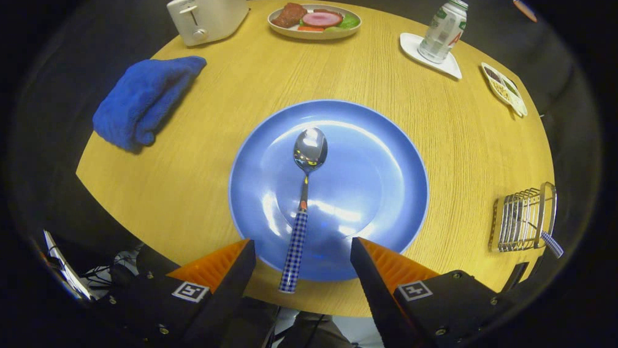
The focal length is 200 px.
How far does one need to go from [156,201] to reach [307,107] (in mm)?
231

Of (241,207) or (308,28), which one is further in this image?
(308,28)

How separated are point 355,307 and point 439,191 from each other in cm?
18.4

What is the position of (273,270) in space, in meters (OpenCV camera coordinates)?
(-0.036, 0.114, 0.183)

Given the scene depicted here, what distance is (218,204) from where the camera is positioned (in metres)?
0.202

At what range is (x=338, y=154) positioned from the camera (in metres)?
0.216

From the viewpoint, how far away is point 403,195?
19.9cm

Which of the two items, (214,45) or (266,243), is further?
(214,45)

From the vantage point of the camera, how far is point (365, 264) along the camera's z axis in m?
0.119

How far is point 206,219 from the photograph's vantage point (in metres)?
0.196

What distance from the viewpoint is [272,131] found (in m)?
0.210

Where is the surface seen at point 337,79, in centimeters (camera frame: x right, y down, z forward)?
(4.2, -15.5, 25.7)

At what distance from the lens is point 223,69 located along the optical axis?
0.267 metres

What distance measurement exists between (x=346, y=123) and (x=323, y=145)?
44 millimetres

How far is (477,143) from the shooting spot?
228 mm

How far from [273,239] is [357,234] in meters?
0.083

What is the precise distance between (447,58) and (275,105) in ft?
1.288

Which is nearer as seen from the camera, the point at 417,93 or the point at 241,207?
the point at 241,207

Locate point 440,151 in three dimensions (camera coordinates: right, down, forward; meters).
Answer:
(0.174, -0.032, 0.224)

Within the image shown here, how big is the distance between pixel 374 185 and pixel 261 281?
16.8cm

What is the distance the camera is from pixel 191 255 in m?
0.182
